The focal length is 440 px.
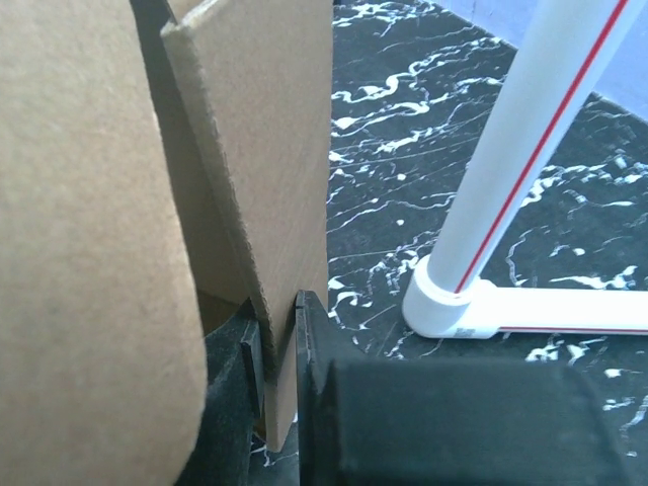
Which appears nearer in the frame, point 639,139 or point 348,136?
point 348,136

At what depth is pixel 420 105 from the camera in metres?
0.417

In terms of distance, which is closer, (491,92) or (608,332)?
(608,332)

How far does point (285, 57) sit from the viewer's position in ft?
0.317

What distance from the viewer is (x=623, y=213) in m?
0.344

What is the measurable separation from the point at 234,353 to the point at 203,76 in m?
0.052

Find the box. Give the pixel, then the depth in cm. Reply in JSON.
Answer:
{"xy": [263, 152], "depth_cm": 9.3}

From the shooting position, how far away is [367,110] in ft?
1.331

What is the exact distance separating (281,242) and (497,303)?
0.569 ft

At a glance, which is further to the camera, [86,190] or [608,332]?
[608,332]

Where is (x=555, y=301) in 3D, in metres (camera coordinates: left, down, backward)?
(-0.131, 0.033, -0.254)

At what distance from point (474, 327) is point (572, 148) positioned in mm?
239

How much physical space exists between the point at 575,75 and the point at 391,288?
173 millimetres

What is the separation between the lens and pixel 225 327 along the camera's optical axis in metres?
0.104

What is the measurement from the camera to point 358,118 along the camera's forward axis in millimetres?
395

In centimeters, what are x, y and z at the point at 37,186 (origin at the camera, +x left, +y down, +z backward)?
(3.0, -0.6, -4.4)

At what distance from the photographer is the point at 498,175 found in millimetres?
162

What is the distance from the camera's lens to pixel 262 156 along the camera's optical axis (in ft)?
0.305
